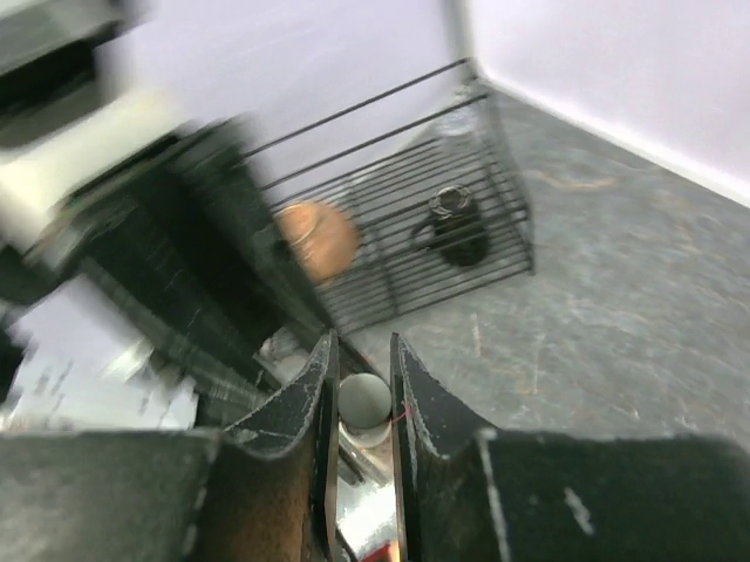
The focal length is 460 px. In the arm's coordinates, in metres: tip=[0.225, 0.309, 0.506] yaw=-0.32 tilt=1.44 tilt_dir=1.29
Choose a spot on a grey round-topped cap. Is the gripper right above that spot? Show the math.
Grey round-topped cap: at (363, 392)
Spot straight below the gripper: (493, 509)
Error right in the picture ~ 0.002 m
Error up in the picture ~ -0.020 m, ignoring height (the point only appears above the landing spot because of the viewpoint)
Picture right, in the arm's axes = (cos(yaw), sin(yaw)) = (cos(-0.32), sin(-0.32)) = (0.949, -0.315)
Picture up, in the arm's axes = (-sin(yaw), cos(yaw)) = (0.315, 0.949)
Move = error right * picture right + error up * picture up = 0.002 * (0.949, -0.315) + (-0.020) * (0.315, 0.949) = (-0.004, -0.020) m
New position = tip + move = (0.225, 0.309) + (-0.004, -0.020) = (0.221, 0.289) m
Distance to move = sqrt((-0.004)**2 + (-0.020)**2) = 0.02040 m
Lined up (within 0.02 m)? 0.02040 >= 0.02, so no
